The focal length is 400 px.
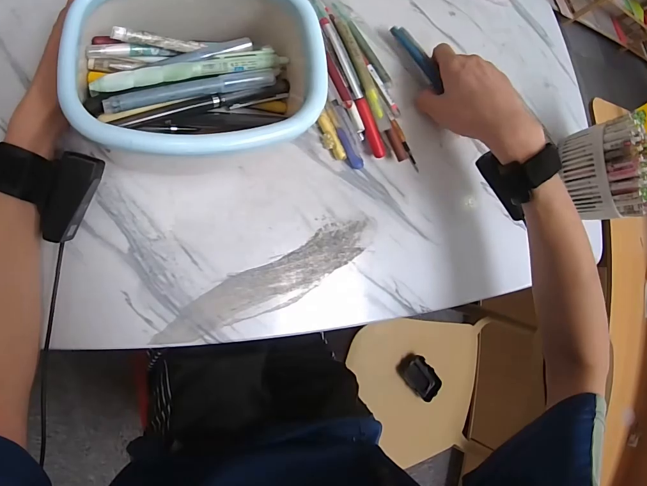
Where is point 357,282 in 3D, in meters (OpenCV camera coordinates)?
(0.032, 0.036, 0.362)

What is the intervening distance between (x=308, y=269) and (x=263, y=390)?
202mm

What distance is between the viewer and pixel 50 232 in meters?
0.24

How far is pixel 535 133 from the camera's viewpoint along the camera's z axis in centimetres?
29.5

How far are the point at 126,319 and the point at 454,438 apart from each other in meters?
0.81

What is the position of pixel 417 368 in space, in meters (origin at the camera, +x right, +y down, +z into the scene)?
(0.189, 0.237, 0.718)

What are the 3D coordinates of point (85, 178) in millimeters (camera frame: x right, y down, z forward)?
(-168, -45, 241)

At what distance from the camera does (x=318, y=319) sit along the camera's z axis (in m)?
0.35

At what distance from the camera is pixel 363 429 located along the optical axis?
1.469 feet

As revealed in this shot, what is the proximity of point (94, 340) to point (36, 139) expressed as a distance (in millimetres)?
167

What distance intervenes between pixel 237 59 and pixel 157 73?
56 millimetres

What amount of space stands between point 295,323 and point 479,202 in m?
0.24

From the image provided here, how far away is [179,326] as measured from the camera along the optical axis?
1.000ft

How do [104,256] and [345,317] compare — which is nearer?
[104,256]

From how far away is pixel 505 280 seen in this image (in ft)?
1.40

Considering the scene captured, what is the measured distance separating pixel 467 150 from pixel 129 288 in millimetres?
367

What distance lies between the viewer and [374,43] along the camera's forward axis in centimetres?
37.7

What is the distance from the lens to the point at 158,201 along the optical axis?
29.9 cm

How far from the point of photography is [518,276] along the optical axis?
431 millimetres
